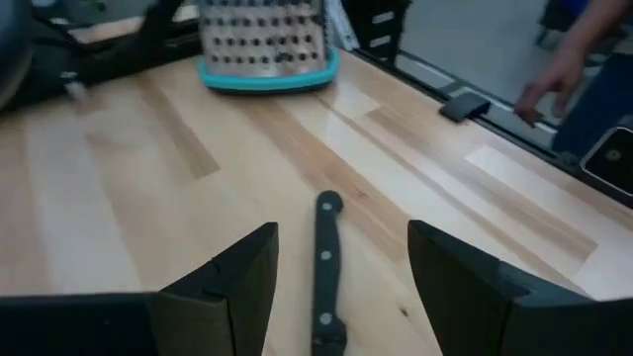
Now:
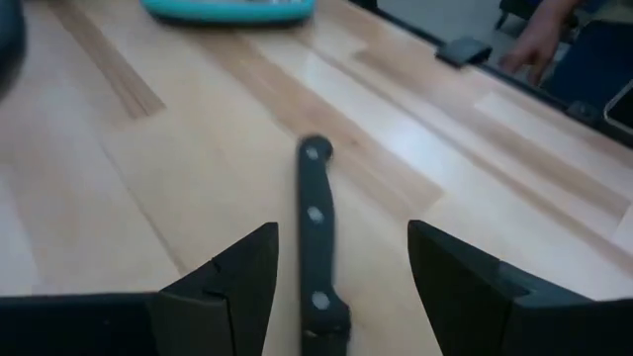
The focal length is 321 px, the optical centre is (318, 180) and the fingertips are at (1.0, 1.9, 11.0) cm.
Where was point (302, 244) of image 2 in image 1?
[316, 279]
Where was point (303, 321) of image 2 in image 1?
[314, 336]
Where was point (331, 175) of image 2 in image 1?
[341, 224]
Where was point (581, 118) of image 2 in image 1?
[565, 168]
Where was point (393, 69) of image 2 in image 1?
[398, 126]
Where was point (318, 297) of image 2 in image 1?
[324, 316]
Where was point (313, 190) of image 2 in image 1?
[326, 236]
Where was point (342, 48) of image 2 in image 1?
[358, 108]
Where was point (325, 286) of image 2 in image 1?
[330, 308]
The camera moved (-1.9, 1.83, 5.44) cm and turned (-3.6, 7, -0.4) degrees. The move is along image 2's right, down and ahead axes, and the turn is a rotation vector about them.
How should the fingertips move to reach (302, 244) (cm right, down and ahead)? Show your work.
Same point in image 1: (316, 279)
Lens distortion: small
With the camera's turn undone = (316, 279) rotated by (3.6, -7, 0.4) degrees = (276, 258)
Disparity in x = 276 - 302 = -26 px
Pixels from centre = 276 - 318 = -42 px
Depth = (focal length * move right - pixels from centre * move ahead) / disparity = (321 * (-1.9) - (-42) * 5.44) / (-26) = (-609.9 - (-228.48)) / (-26) = -381.42 / (-26) = 14.7 cm
Right of the camera = (x - centre x) * depth / focal length = (302 - 318) * 14.7 / 321 = -0.7 cm
Down from the camera = (y - centre y) * depth / focal length = (244 - 180) * 14.7 / 321 = 2.9 cm
Offset = (right, down, depth) - fingertips = (-0.7, 2.9, 14.7) - (1.0, 1.9, 11.0) = (-1.7, 1.0, 3.7) cm
Between the fingers? no
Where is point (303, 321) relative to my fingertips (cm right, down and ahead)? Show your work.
Same point in image 1: (314, 336)
Lens distortion: small
With the camera's turn undone = (314, 336) rotated by (3.6, -7, 0.4) degrees = (274, 313)
Disparity in x = 274 - 303 = -29 px
Pixels from centre = 274 - 318 = -44 px
Depth = (focal length * move right - pixels from centre * move ahead) / disparity = (321 * (-1.9) - (-44) * 5.44) / (-29) = (-609.9 - (-239.36)) / (-29) = -370.54 / (-29) = 12.8 cm
Right of the camera = (x - centre x) * depth / focal length = (303 - 318) * 12.8 / 321 = -0.6 cm
Down from the camera = (y - centre y) * depth / focal length = (321 - 180) * 12.8 / 321 = 5.6 cm
Offset = (right, down, depth) - fingertips = (-0.6, 5.6, 12.8) - (1.0, 1.9, 11.0) = (-1.6, 3.7, 1.8) cm
Between the fingers? no
